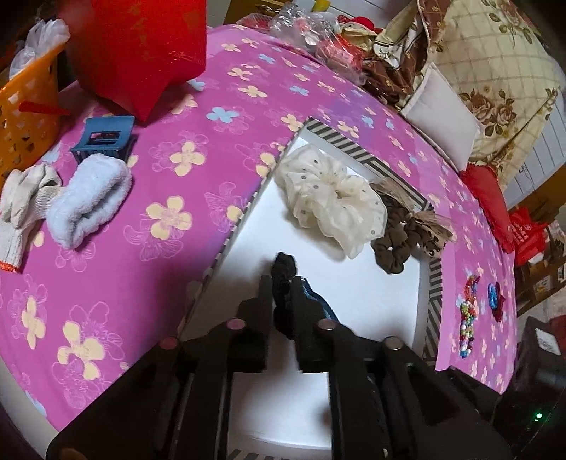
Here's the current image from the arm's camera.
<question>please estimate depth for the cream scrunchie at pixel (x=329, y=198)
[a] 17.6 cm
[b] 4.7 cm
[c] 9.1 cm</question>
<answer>[a] 17.6 cm</answer>
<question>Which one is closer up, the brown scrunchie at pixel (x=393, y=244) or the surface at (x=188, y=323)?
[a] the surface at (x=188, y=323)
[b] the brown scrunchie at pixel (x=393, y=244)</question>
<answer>[a] the surface at (x=188, y=323)</answer>
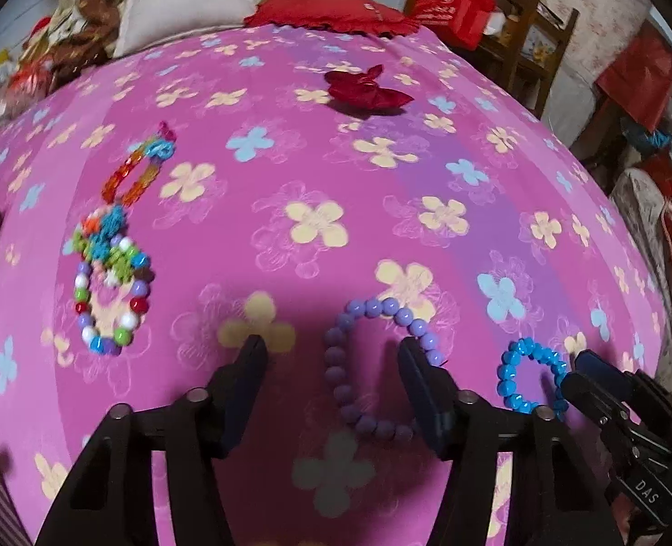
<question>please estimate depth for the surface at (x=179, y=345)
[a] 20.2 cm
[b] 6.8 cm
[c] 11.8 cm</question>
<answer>[c] 11.8 cm</answer>
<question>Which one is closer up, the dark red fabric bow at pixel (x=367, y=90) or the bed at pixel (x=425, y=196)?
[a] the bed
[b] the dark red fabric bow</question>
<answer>[a] the bed</answer>
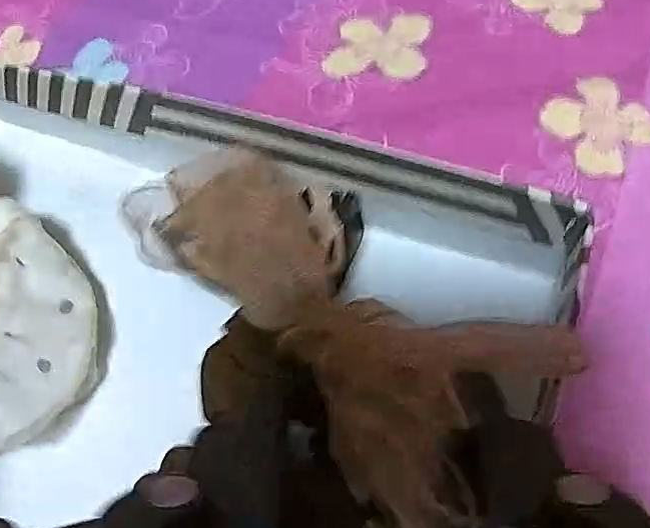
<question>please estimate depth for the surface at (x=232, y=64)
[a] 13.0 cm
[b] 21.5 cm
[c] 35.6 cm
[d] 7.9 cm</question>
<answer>[b] 21.5 cm</answer>
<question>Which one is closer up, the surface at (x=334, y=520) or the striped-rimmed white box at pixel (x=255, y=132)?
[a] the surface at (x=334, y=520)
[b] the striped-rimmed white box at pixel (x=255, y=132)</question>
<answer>[a] the surface at (x=334, y=520)</answer>
